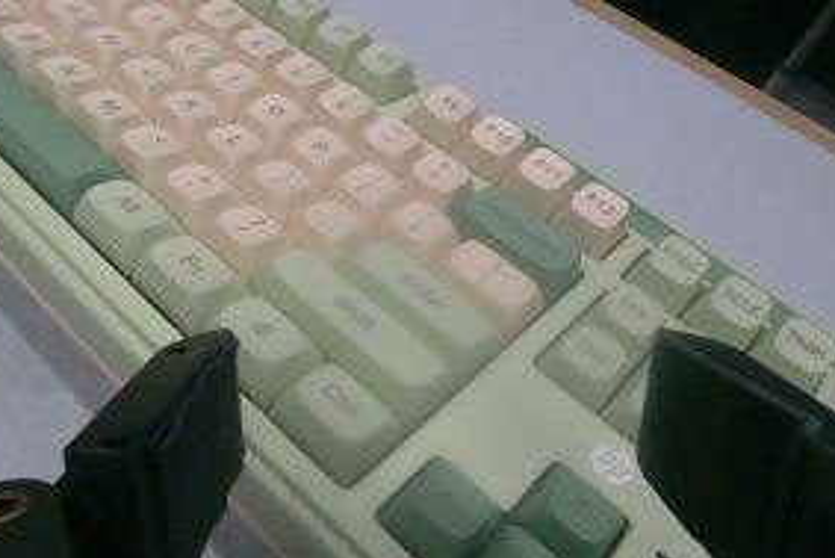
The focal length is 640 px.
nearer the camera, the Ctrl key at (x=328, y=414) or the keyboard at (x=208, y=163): the Ctrl key
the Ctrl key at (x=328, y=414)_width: 0.9 inches
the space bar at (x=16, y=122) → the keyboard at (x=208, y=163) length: 1.8 inches
